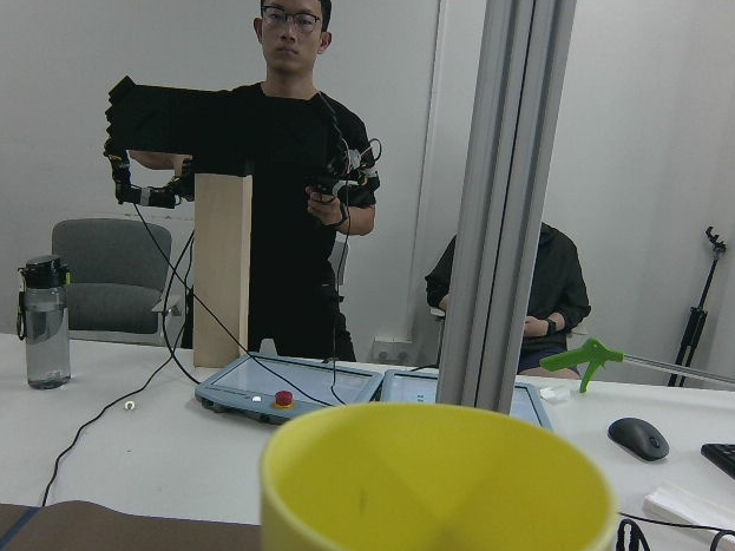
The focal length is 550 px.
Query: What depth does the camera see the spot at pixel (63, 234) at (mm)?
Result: 2057mm
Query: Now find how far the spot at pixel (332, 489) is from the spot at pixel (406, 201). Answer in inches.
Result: 88in
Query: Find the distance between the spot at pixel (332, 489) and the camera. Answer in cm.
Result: 15cm
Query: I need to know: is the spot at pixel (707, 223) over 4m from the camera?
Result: no
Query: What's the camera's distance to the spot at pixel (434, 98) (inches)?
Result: 89in
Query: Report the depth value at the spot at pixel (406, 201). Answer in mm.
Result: 2358mm
